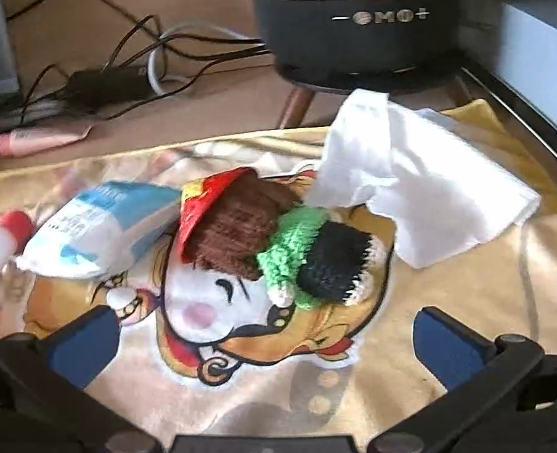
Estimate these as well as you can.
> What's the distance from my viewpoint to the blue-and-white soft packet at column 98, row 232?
284 millimetres.
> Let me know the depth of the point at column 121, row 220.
296 millimetres.
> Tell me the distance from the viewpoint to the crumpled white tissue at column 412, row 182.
315 millimetres.
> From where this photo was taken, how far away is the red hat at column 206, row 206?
262 millimetres.
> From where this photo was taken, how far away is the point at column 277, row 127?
439 millimetres.
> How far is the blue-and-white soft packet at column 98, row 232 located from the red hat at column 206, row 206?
81 millimetres.
